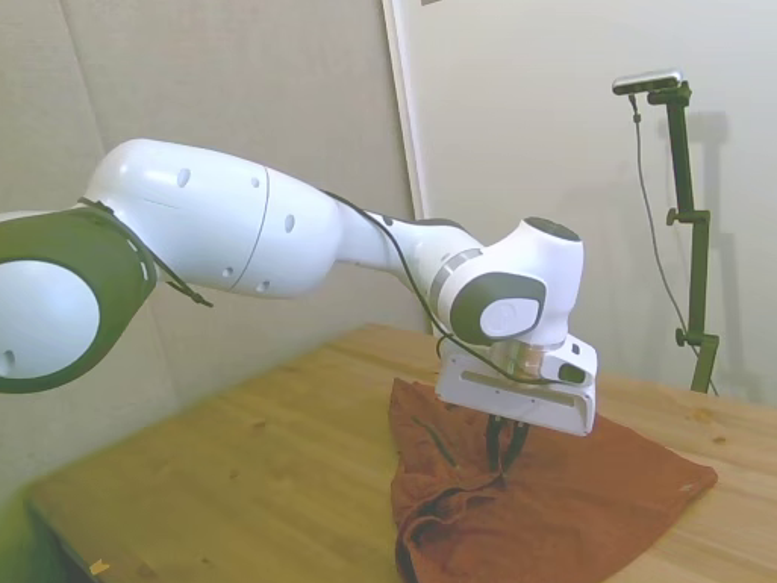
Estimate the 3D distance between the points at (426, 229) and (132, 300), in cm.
35.0
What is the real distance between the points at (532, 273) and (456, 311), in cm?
9.2
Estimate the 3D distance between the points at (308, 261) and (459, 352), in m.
0.295
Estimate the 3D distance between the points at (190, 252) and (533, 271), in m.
0.336
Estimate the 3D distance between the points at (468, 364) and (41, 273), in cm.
47.9
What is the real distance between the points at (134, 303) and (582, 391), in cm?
48.6
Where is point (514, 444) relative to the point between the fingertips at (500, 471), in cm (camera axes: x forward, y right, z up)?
-3.2, 1.5, 4.6
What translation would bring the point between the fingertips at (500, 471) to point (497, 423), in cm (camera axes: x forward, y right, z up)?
-3.7, -0.6, 7.4
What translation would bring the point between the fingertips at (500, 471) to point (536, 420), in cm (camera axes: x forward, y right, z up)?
-6.0, 4.0, 8.4
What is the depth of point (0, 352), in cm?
33.8
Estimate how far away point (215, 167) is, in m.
0.455
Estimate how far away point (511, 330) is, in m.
0.627
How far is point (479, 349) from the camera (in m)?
0.740
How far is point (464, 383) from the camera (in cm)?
74.5
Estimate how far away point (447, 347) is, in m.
0.750
